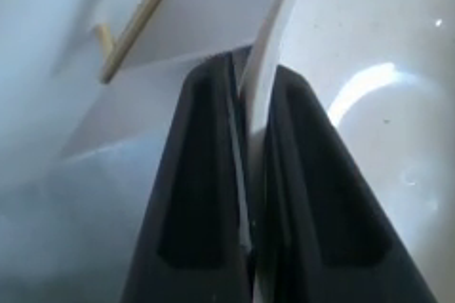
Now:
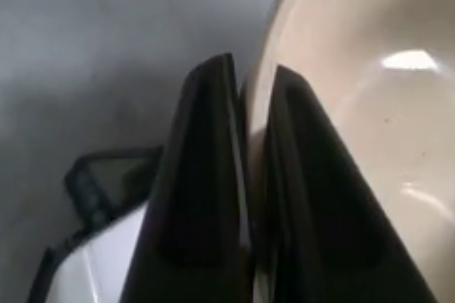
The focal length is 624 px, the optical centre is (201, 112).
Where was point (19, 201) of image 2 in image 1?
out of view
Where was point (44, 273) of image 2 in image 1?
out of view
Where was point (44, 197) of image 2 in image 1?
out of view
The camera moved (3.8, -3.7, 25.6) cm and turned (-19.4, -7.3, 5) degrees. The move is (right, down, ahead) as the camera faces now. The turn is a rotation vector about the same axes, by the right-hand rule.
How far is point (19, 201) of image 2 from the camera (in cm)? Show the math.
Same point in image 1: out of view, so can't triangulate
Depth: about 67.3 cm
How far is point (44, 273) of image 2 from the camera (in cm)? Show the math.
Same point in image 1: out of view, so can't triangulate
Depth: about 47.0 cm
